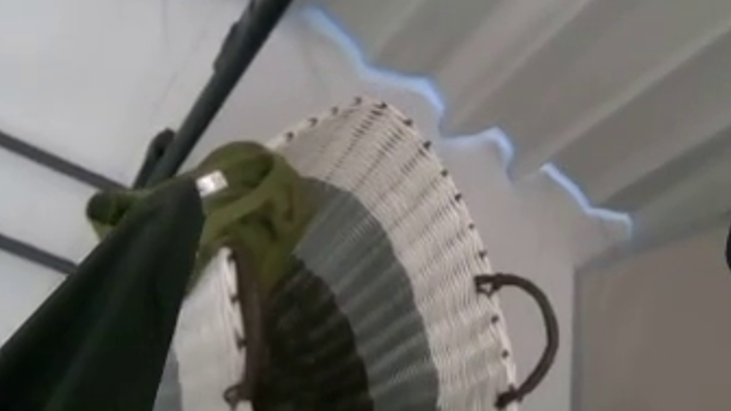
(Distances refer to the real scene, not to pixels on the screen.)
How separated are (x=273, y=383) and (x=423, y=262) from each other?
13.01 inches

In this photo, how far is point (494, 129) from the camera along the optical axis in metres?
1.50

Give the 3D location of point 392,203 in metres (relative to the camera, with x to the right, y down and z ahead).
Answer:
(0.036, -0.003, 0.895)

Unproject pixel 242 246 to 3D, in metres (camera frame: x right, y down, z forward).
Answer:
(-0.102, 0.035, 0.601)

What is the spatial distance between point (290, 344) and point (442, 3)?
65.5 cm

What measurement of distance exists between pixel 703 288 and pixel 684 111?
1.118 ft

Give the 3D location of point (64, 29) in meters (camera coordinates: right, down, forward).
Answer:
(-0.472, -0.278, 1.147)

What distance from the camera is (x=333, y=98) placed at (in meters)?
1.37

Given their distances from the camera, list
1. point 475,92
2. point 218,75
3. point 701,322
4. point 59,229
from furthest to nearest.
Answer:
1. point 475,92
2. point 701,322
3. point 59,229
4. point 218,75

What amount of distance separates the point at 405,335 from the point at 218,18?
2.367 ft

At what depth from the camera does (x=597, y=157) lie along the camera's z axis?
1491mm

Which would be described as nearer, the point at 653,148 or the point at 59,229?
the point at 59,229

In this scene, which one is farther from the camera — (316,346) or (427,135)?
(427,135)

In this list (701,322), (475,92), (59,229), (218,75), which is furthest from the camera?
(475,92)

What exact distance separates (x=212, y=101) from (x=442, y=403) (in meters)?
0.44

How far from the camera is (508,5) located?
4.080 feet

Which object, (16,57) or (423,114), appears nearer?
(16,57)

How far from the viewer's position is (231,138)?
121.8cm

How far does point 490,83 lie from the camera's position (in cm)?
136.7

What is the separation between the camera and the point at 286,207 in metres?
0.58

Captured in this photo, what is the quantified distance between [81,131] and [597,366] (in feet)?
3.34

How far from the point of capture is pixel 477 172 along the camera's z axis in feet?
4.91

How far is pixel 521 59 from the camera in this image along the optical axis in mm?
1294
